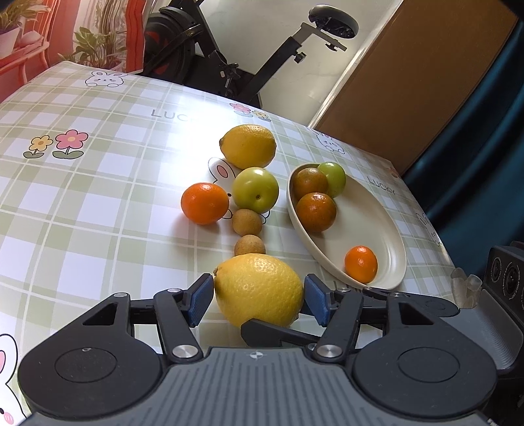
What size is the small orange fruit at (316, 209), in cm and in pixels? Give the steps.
Physical span ≈ 4.2 cm
Edges: (308, 193), (326, 229)
Span in pixels = √((326 − 308)² + (229 − 193)²) = 40 px
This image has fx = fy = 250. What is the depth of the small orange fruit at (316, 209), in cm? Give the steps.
Depth = focal length × physical span / span in pixels = 250 × 4.2 / 40 = 26.2 cm
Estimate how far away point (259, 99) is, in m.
0.990
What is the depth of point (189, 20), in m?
0.764
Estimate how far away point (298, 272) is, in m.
0.229
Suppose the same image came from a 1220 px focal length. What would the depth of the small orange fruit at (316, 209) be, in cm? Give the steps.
Depth = focal length × physical span / span in pixels = 1220 × 4.2 / 40 = 128.1 cm
